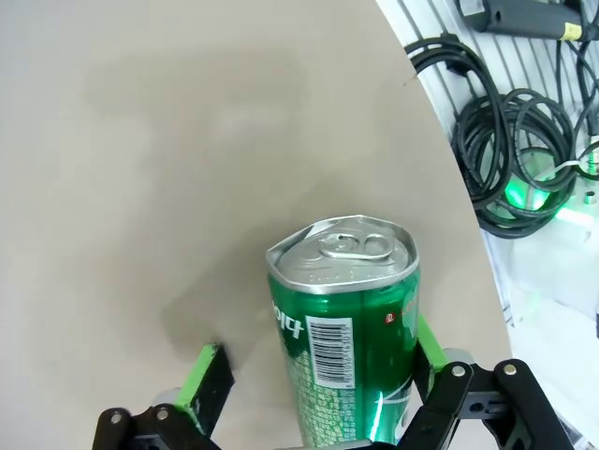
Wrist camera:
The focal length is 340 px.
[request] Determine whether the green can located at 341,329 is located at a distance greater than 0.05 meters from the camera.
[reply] Yes
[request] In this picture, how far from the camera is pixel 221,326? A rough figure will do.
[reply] Its depth is about 15 centimeters.
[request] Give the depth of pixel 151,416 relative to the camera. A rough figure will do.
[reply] 9 centimeters, roughly.
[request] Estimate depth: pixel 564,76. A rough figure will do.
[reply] Roughly 29 centimeters.
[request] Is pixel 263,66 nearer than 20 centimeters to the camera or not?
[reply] Yes
